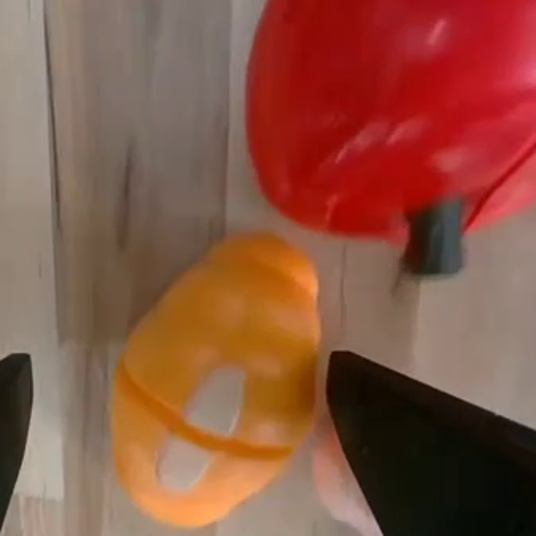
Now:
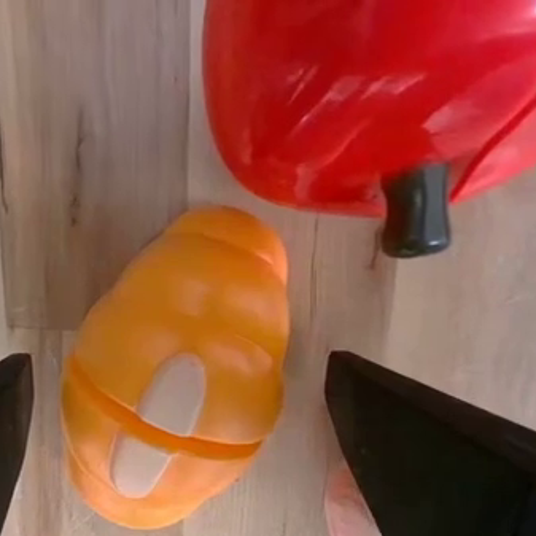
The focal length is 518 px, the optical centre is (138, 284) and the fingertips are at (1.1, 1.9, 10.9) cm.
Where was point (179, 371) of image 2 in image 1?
[220, 380]
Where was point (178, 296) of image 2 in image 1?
[218, 313]
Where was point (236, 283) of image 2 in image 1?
[270, 302]
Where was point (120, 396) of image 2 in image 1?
[167, 402]
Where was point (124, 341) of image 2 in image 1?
[169, 352]
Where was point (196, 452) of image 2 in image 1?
[235, 454]
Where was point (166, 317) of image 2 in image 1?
[207, 331]
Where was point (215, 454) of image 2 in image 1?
[252, 456]
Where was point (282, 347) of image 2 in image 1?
[313, 360]
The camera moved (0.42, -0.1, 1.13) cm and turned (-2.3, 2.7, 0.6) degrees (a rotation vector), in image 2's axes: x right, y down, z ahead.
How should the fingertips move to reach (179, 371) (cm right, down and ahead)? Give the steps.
In image 1: (220, 380)
Lens distortion: small
With the camera's turn undone = (220, 380) rotated by (2.3, -2.7, -0.6) degrees = (196, 357)
Disparity in x = 196 - 179 = 17 px
Pixels from centre = 196 - 138 = 58 px
Depth = (focal length * move right - pixels from centre * move ahead) / disparity = (518 * 0.42 - 58 * 1.13) / 17 = (217.56 - 65.54) / 17 = 152.02 / 17 = 8.9 cm
Right of the camera = (x - centre x) * depth / focal length = (179 - 138) * 8.9 / 518 = 0.7 cm
Down from the camera = (y - centre y) * depth / focal length = (371 - 284) * 8.9 / 518 = 1.5 cm
Offset = (right, down, depth) - fingertips = (0.7, 1.5, 8.9) - (1.1, 1.9, 10.9) = (-0.4, -0.4, -2.0) cm
If I closed now, would that point be between the fingertips? maybe
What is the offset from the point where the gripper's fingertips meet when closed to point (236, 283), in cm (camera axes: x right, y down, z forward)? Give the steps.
In image 1: (270, 302)
Lens distortion: small
With the camera's turn undone = (270, 302) rotated by (2.3, -2.7, -0.6) degrees = (244, 280)
Disparity in x = 244 - 236 = 8 px, too small to triangulate
Depth ~ 9.0 cm
Right of the camera = (x - centre x) * depth / focal length = (236 - 138) * 9.0 / 518 = 1.7 cm
Down from the camera = (y - centre y) * depth / focal length = (283 - 284) * 9.0 / 518 = 0.0 cm
Offset = (right, down, depth) - fingertips = (1.7, 0.0, 9.0) - (1.1, 1.9, 10.9) = (0.6, -1.9, -1.9) cm
If I closed now, would that point be between the fingertips? no
